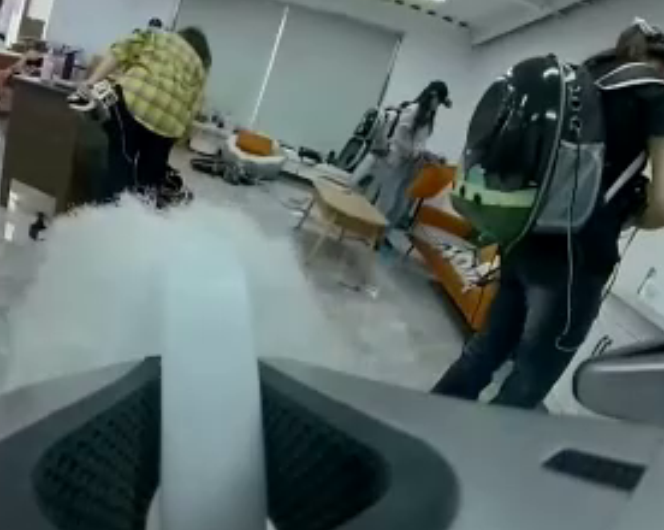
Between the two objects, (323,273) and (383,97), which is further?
(383,97)

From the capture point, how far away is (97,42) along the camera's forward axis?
12.599ft

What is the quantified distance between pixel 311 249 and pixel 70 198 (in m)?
1.79

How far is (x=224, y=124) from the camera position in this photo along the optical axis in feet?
15.32

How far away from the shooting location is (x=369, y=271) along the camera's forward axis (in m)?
2.95

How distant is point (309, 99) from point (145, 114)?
391.4 centimetres

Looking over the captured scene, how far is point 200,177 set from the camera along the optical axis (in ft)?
11.46

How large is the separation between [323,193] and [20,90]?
206.5cm

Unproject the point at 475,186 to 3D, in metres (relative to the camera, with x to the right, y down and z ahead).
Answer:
(0.317, -0.158, 0.816)

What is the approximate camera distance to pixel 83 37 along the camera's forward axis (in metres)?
3.75

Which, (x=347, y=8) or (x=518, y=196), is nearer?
(x=518, y=196)

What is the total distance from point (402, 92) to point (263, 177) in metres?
2.28

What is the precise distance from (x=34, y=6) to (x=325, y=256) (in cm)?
549.6

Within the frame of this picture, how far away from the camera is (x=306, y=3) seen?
4.16 metres

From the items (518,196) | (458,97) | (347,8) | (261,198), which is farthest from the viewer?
(458,97)

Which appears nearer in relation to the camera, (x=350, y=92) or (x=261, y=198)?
(x=261, y=198)

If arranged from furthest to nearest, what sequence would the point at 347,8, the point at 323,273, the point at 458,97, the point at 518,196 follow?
the point at 458,97, the point at 347,8, the point at 323,273, the point at 518,196

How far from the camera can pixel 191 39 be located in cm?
141.1

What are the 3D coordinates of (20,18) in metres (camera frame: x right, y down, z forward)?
(-4.467, -3.685, 3.230)

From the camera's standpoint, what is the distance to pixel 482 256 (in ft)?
9.13

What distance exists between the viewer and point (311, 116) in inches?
193.96

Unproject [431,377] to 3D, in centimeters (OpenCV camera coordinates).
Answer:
(50.8, 55.7, 193.4)

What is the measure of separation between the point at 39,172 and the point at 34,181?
66 mm
